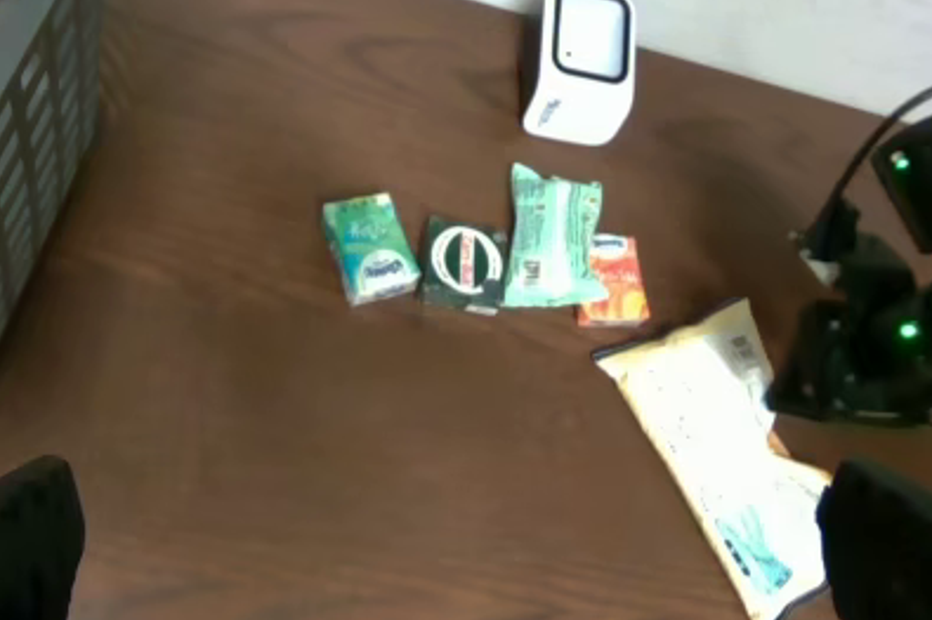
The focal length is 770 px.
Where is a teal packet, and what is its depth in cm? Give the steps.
Position in the image: (550, 276)
Edges: (555, 177), (555, 305)
Span in pixels = 305 - 177 = 128 px
Actual span ≈ 10.4 cm
Depth = focal length × actual span / span in pixels = 770 × 10.4 / 128 = 62.6 cm
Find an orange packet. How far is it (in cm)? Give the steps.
Position in the image: (619, 310)
Edges: (613, 236), (613, 324)
Span in pixels = 324 - 236 = 88 px
Actual span ≈ 7.2 cm
Depth = focal length × actual span / span in pixels = 770 × 7.2 / 88 = 63.0 cm
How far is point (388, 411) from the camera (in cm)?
52.9
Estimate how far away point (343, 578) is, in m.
0.471
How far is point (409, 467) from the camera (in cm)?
51.5
